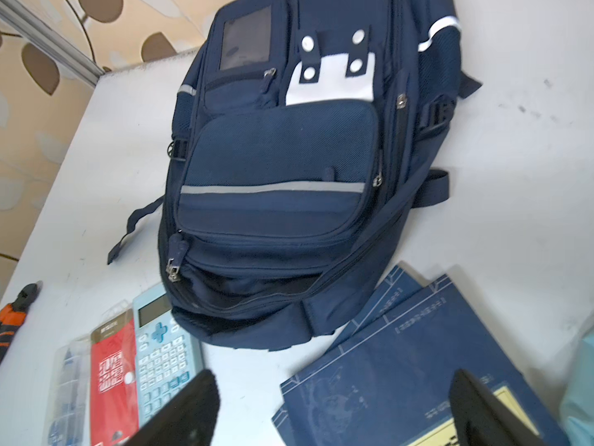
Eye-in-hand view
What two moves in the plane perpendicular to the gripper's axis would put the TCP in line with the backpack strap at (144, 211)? 275 millimetres to the left and 72 millimetres down
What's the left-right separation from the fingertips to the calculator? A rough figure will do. 182 millimetres to the left
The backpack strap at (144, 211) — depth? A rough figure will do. 409 millimetres
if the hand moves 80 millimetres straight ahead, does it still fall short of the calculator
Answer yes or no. Yes
